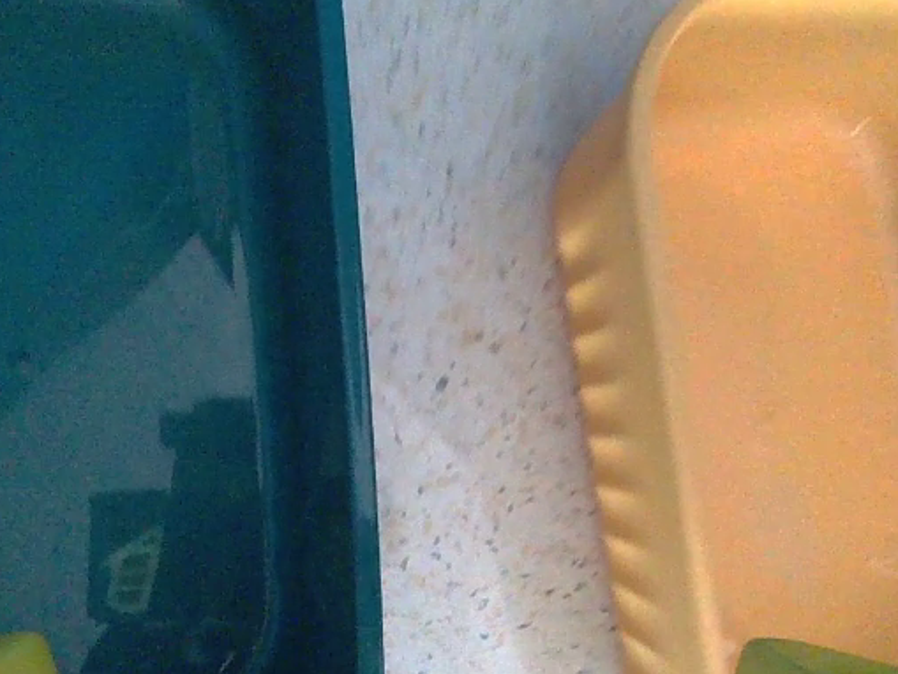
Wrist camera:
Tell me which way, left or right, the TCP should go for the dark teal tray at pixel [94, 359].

left

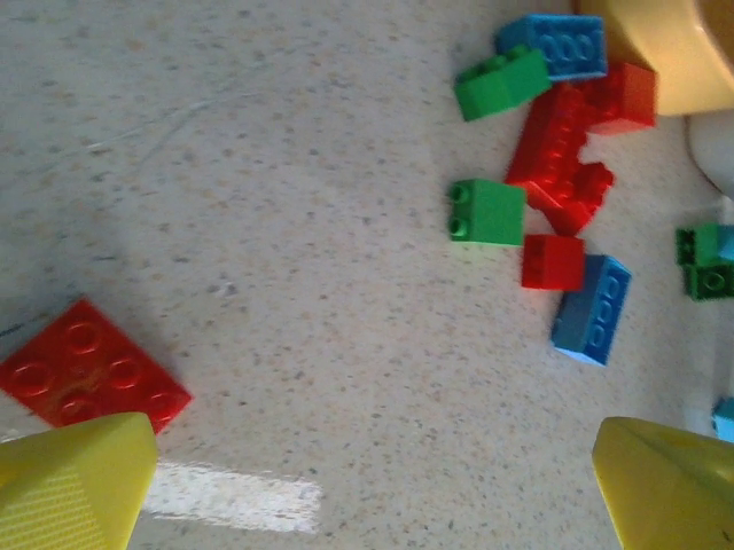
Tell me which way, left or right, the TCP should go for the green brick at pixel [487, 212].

right

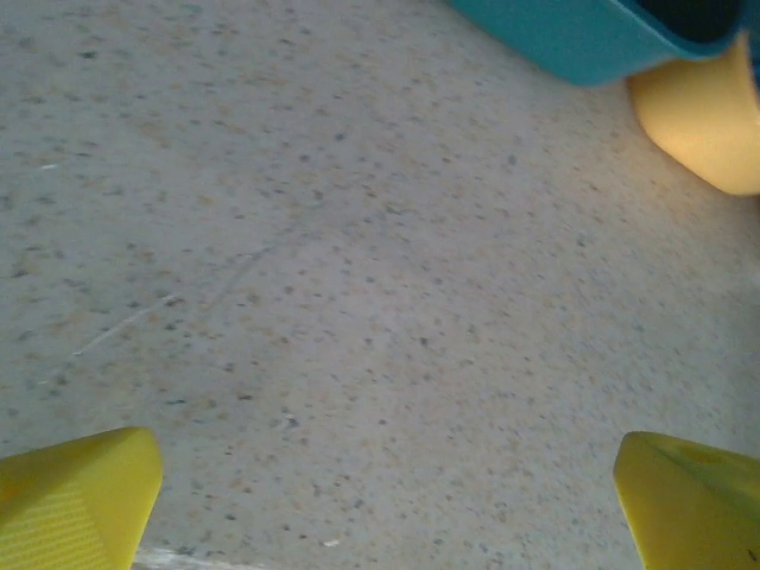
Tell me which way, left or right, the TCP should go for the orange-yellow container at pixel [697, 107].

right

